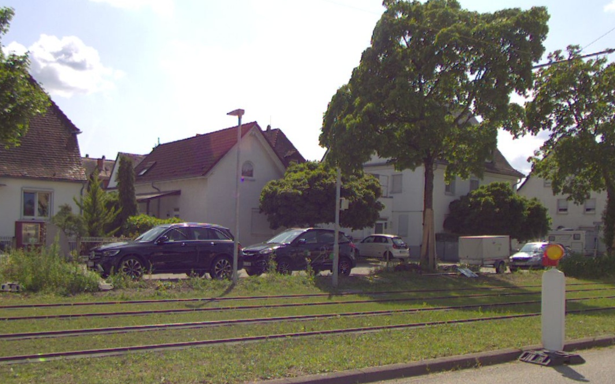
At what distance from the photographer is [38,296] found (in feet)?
38.4

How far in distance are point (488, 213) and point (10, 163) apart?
30.0m

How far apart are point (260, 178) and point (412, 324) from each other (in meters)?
24.8

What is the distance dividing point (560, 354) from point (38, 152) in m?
25.5

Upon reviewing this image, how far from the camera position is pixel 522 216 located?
4277 centimetres

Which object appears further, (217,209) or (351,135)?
(217,209)

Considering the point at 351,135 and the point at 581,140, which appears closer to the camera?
the point at 351,135

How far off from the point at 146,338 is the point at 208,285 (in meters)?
6.66

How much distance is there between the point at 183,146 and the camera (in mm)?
37803

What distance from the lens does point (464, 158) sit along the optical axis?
2765 cm

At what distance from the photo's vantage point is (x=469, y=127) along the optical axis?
23789mm

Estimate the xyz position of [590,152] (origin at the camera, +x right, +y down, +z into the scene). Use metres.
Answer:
(14.79, -1.87, 32.93)

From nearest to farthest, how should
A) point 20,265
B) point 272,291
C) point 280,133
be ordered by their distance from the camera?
point 20,265 < point 272,291 < point 280,133

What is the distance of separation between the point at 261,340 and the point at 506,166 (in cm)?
4417

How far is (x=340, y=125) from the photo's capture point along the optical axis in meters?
21.3

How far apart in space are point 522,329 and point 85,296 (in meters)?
8.75

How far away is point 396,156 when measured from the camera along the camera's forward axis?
76.1 feet

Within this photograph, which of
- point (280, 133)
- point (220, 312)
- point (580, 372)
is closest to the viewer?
point (580, 372)

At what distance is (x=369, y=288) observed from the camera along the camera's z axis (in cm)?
1670

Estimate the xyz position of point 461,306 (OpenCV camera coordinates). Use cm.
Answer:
(352, 257, 1369)

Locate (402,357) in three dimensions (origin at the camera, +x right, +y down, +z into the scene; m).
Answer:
(1.16, 1.98, 7.15)

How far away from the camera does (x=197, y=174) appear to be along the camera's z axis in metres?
31.8

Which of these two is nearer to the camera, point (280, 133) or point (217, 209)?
point (217, 209)
